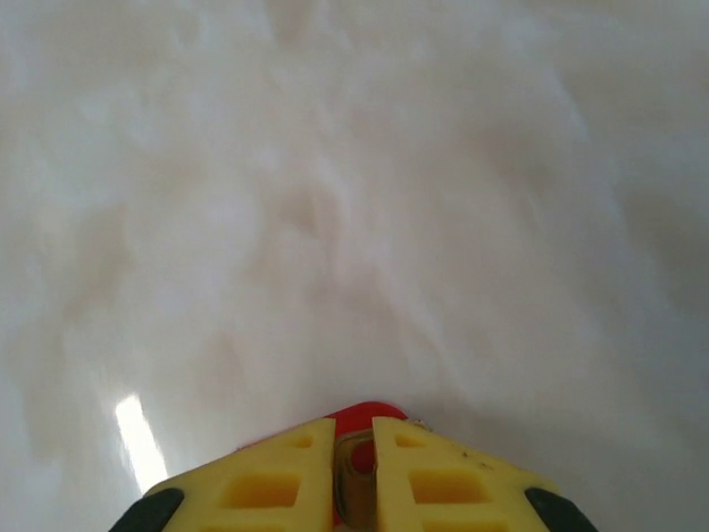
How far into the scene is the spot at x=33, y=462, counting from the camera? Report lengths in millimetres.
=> Approx. 103 millimetres
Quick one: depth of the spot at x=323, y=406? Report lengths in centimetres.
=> Approx. 10.2 centimetres
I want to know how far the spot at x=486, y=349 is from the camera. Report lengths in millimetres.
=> Approx. 103 millimetres
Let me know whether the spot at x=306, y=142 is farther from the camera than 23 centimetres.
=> Nope
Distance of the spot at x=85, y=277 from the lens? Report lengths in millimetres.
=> Approx. 114 millimetres
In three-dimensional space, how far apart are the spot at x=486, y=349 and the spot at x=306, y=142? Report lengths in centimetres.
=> Approx. 6.9 centimetres
